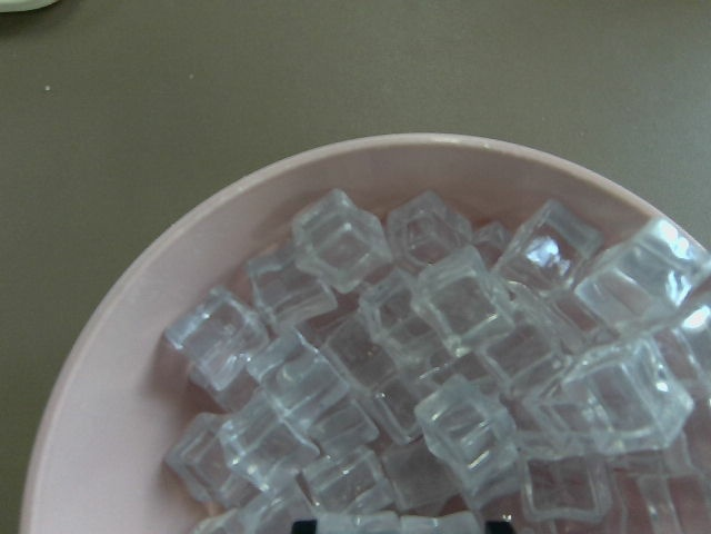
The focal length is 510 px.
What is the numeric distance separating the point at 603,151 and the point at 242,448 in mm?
212

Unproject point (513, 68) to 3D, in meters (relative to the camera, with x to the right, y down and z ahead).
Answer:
(0.079, -0.099, 0.259)

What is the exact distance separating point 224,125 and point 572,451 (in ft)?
0.673

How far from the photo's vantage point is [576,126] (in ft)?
0.830

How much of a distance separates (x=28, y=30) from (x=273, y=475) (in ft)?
0.834

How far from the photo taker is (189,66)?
0.259 metres

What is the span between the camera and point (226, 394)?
6.84 inches

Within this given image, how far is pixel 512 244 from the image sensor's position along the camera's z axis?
16.6 centimetres

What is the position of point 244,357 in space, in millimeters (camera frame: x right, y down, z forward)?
(-37, 31, 172)

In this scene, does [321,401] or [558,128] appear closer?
[321,401]

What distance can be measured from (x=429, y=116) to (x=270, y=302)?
13.4 centimetres

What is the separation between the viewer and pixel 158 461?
17.4 centimetres

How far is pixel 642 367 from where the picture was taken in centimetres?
13.7

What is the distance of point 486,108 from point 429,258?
12.0 cm

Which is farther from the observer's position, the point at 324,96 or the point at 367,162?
the point at 324,96

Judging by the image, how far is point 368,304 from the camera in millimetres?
173

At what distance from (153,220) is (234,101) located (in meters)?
0.071

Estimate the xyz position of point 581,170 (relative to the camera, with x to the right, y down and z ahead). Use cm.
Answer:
(6.2, -2.6, 14.1)

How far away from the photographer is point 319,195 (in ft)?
0.522

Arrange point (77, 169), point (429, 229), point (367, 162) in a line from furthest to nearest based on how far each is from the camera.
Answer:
1. point (77, 169)
2. point (429, 229)
3. point (367, 162)

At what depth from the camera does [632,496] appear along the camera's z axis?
0.160m

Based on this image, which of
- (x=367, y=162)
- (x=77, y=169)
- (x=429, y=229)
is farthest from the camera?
(x=77, y=169)

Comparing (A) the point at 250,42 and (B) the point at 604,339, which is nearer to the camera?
(B) the point at 604,339
